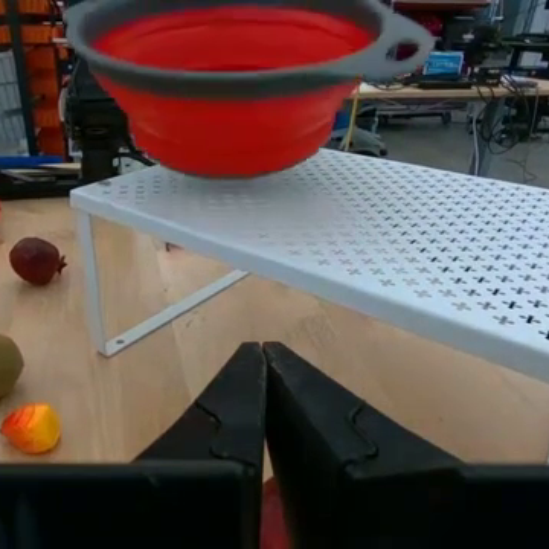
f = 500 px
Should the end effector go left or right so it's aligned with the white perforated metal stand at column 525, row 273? right
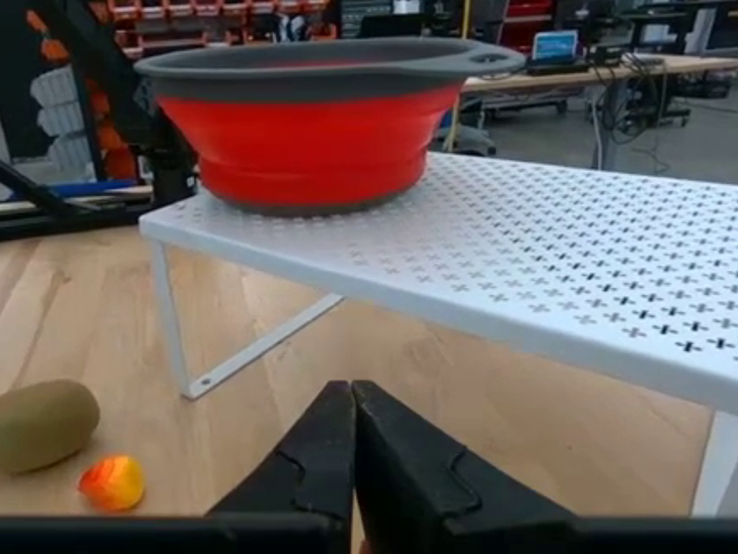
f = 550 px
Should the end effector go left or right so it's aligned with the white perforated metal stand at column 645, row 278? right
